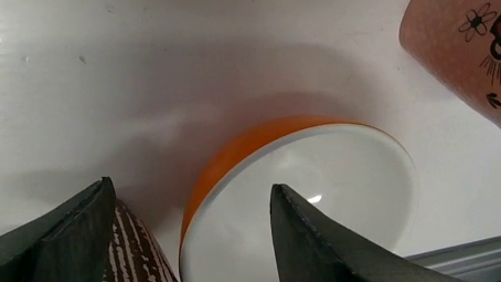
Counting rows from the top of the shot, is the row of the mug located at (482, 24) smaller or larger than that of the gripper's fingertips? Smaller
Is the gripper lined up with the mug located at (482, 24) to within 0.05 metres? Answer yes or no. No
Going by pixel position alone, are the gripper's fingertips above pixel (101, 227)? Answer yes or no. Yes
